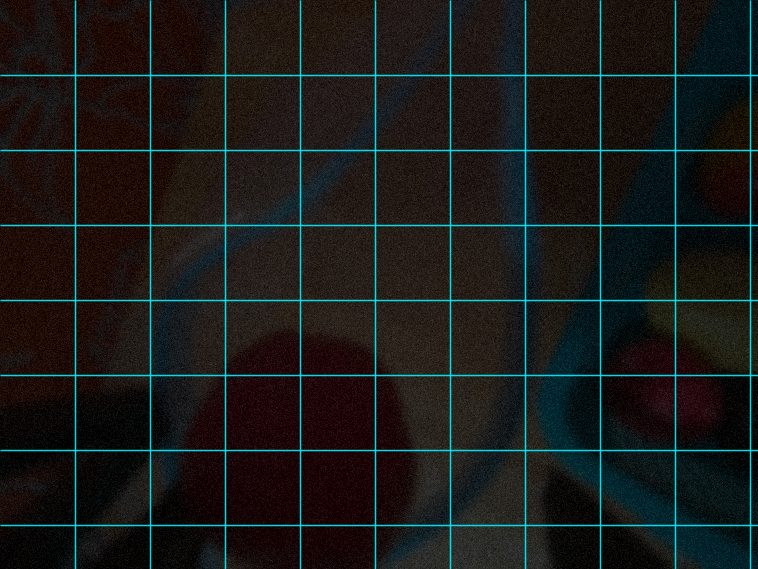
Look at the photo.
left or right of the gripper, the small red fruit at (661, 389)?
right
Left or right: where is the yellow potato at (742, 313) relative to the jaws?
right
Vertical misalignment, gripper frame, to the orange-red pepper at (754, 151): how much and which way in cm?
6.2 centimetres up
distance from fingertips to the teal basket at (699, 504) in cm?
about 18.1 centimetres
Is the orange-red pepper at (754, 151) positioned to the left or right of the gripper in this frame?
right
